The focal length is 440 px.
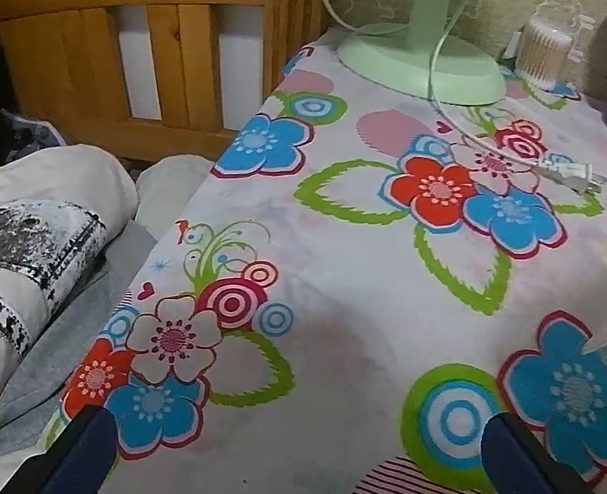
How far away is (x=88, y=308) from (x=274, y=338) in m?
0.255

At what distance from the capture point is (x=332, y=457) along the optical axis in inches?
5.91

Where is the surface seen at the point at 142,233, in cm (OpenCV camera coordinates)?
(-17.5, -1.7, 45.6)

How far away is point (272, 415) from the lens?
16.1 cm

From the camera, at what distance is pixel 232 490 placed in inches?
5.45

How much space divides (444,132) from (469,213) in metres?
0.095

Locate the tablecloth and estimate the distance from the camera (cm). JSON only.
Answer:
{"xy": [328, 285], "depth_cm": 20.8}

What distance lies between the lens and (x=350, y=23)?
1.624 feet

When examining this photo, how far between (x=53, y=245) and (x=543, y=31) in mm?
540

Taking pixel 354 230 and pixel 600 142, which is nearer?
pixel 354 230

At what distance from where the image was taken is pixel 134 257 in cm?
43.0

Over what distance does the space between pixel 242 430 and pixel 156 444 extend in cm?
3.4

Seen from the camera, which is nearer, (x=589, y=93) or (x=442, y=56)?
(x=442, y=56)

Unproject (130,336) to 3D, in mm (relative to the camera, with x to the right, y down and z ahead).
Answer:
(-76, 38, 180)

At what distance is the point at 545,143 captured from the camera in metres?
0.334

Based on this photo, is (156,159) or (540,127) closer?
(540,127)

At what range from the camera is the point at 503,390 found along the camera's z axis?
0.173m

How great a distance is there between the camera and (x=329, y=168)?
0.899ft
